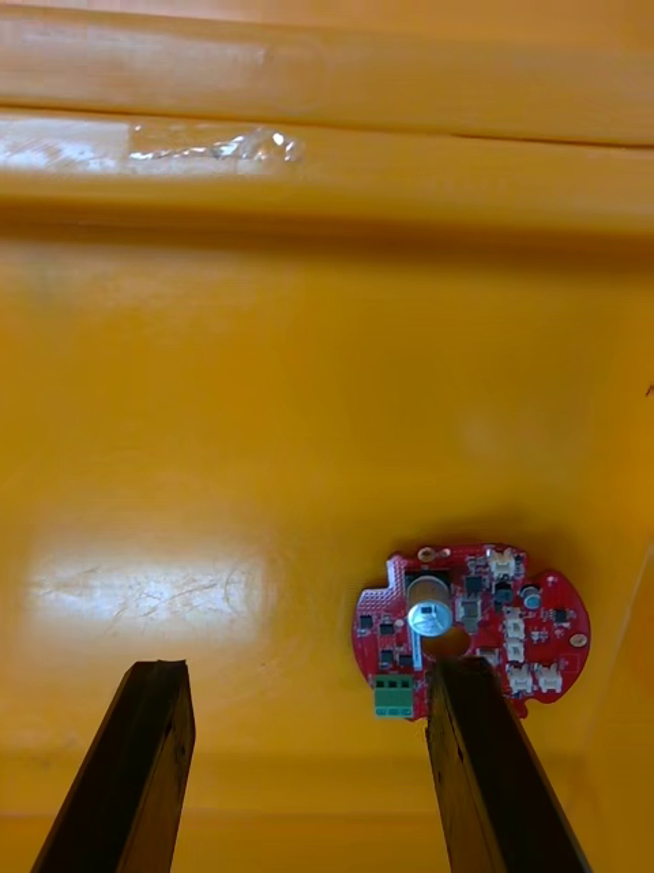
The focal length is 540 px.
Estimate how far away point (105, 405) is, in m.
0.182
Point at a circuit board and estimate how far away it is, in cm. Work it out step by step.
Position in the image: (474, 630)
Opposite edges: (352, 634), (589, 628)
Apparent size = √((589 − 352)² + (634 − 628)²) = 237 px
True size ≈ 9.0 cm
Distance = focal length × true size / apparent size = 540 × 9.0 / 237 = 20.5 cm
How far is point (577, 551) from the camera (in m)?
0.209
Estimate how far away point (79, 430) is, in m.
0.185
